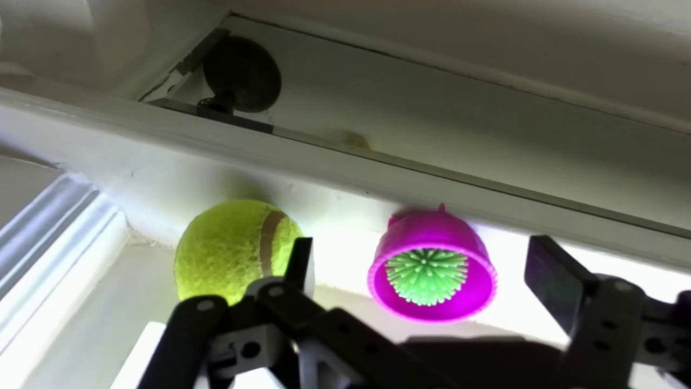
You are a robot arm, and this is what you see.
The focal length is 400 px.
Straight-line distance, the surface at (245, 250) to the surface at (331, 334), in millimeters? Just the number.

88

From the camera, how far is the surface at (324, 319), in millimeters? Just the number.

95

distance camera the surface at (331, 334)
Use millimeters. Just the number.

89

